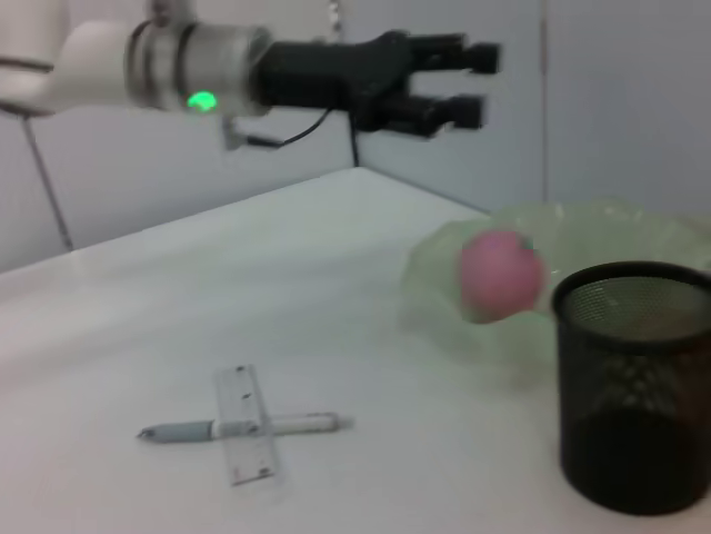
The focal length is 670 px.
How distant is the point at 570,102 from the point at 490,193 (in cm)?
16.5

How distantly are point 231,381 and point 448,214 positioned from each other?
1.168 feet

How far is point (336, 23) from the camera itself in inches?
36.04

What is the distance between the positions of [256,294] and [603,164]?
33.7cm

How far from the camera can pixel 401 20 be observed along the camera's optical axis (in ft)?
2.557

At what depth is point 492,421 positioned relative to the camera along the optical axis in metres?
0.430

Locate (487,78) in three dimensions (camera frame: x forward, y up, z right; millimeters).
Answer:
(674, 189, 124)

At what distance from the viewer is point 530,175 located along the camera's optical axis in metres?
0.664

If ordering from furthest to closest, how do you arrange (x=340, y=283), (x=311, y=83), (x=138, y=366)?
(x=340, y=283) → (x=138, y=366) → (x=311, y=83)

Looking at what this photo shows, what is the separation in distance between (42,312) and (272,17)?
46.6 centimetres

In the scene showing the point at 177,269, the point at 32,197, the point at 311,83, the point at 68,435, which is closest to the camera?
the point at 311,83

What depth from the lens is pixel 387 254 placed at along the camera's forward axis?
0.695 meters

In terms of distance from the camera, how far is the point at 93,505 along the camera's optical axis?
16.25 inches

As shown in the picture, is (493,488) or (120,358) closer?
(493,488)

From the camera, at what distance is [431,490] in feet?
1.257

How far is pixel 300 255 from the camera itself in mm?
725

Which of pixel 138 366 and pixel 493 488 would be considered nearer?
pixel 493 488

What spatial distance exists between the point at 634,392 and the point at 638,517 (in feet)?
0.248

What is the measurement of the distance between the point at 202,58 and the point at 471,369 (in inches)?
11.01

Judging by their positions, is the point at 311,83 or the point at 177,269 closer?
the point at 311,83

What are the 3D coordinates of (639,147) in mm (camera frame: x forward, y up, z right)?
(537, 96, 219)

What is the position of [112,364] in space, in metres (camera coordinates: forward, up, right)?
(0.567, -0.080, -0.209)

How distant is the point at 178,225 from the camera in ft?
2.862
